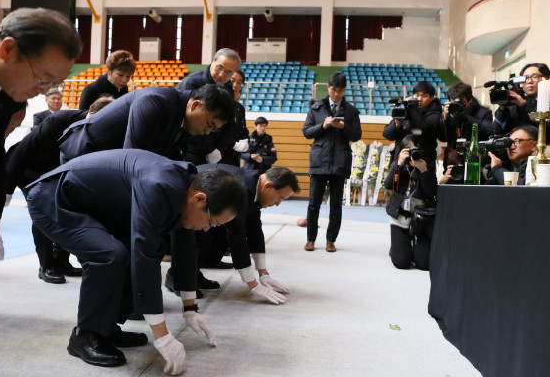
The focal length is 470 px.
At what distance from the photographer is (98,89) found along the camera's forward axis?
2859 millimetres

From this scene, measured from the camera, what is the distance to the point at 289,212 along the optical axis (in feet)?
23.6

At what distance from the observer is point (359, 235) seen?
16.2 feet

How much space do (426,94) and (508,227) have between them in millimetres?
2218

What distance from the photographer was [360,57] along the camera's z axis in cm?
1493

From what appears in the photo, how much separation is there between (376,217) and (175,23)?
11721 millimetres

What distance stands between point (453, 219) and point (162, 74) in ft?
43.5

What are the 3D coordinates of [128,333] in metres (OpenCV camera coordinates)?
(-0.51, 0.51, 1.65)

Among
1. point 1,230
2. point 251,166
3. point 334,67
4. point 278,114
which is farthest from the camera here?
point 334,67

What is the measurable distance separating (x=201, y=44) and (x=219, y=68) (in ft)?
46.4

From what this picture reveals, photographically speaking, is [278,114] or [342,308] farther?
[278,114]

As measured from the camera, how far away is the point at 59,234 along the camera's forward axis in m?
1.56

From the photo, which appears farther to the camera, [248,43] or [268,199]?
[248,43]

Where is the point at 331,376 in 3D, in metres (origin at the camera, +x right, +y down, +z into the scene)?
(0.17, 0.58, 1.46)

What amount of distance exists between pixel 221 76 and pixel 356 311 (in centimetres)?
147

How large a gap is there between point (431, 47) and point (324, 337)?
14428 millimetres

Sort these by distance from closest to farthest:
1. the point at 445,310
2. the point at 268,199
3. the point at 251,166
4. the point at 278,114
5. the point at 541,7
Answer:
the point at 445,310 → the point at 268,199 → the point at 251,166 → the point at 541,7 → the point at 278,114

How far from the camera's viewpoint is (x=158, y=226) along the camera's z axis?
1.38m

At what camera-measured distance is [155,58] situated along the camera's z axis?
15693 millimetres

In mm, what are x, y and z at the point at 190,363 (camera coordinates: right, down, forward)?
(-272, 562, 1523)

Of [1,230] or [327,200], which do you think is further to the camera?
[327,200]

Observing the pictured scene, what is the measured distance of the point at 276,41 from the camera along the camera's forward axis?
14991 mm

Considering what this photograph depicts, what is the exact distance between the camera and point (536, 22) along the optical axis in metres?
8.06
